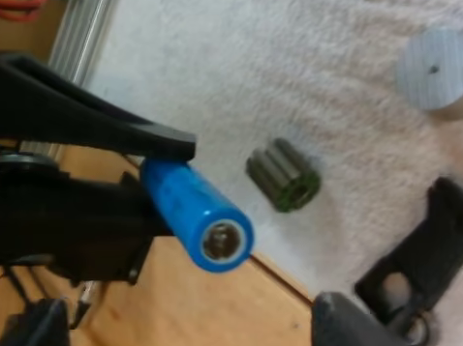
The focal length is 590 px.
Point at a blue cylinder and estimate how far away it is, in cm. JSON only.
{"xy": [214, 231], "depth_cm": 15.1}
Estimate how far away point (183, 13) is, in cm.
57.3
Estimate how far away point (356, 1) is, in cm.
42.4
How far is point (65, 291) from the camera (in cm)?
65.9
